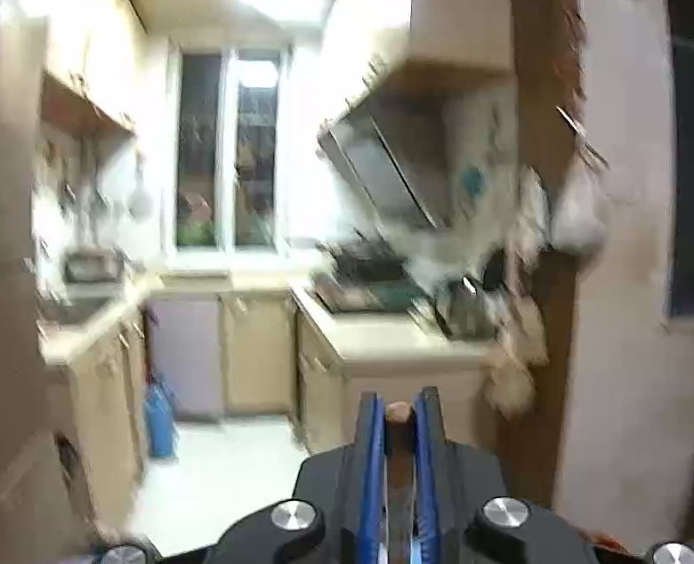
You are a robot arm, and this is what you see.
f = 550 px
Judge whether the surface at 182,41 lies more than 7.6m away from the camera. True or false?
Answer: False
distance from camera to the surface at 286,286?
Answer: 2.98m
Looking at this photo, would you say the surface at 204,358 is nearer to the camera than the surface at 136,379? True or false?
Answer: False
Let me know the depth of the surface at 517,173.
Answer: 1.58m
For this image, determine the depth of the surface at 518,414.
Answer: 1.46m
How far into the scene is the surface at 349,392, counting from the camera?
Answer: 1.58m
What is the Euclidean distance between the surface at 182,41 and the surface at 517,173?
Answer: 2.53m
